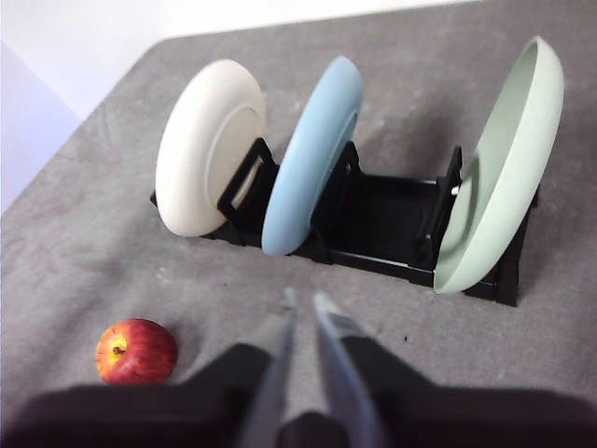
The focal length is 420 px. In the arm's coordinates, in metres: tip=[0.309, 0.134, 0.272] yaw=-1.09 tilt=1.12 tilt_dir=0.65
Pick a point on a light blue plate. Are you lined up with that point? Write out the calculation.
Light blue plate: at (326, 125)
Where the gripper would land if lowered vertically: below the image
Offset right in the image ≈ -0.009 m
Offset up in the image ≈ 0.197 m
Image right, in the arm's axes = (cos(yaw), sin(yaw)) = (cos(-1.09), sin(-1.09)) = (0.462, -0.887)
Image up, in the arm's axes = (-sin(yaw), cos(yaw)) = (0.887, 0.462)
Move = offset right × image right + offset up × image up = -0.009 × (0.462, -0.887) + 0.197 × (0.887, 0.462) = (0.171, 0.099) m
Goal = tip + move = (0.309, 0.134) + (0.171, 0.099) = (0.480, 0.233) m
Distance to move = √(0.171² + 0.099²) = 0.198 m
Lined up (within 0.02 m)? 0.198 ≥ 0.02, so no
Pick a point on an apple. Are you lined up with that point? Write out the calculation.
Apple: at (135, 352)
Where the gripper would land if lowered vertically: below the image
Offset right in the image ≈ -0.237 m
Offset up in the image ≈ 0.103 m
Image right, in the arm's axes = (cos(yaw), sin(yaw)) = (cos(-1.09), sin(-1.09)) = (0.462, -0.887)
Image up, in the arm's axes = (-sin(yaw), cos(yaw)) = (0.887, 0.462)
Move = offset right × image right + offset up × image up = -0.237 × (0.462, -0.887) + 0.103 × (0.887, 0.462) = (-0.018, 0.258) m
Goal = tip + move = (0.309, 0.134) + (-0.018, 0.258) = (0.291, 0.392) m
Distance to move = √((-0.018)² + 0.258²) = 0.259 m
Lined up (within 0.02 m)? 0.259 ≥ 0.02, so no
